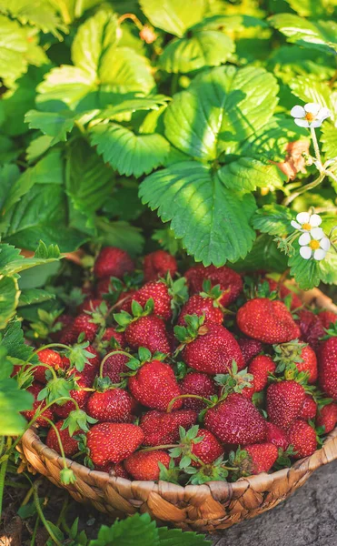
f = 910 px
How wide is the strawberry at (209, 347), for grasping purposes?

2.8 centimetres

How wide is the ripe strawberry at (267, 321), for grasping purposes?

2.4 centimetres

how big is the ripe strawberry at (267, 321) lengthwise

3.7 centimetres

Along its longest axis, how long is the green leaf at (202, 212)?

7.3 centimetres

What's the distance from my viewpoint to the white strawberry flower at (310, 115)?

50.9 centimetres

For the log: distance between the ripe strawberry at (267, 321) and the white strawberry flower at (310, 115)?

11.9 centimetres

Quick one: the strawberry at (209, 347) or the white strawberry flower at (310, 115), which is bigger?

the strawberry

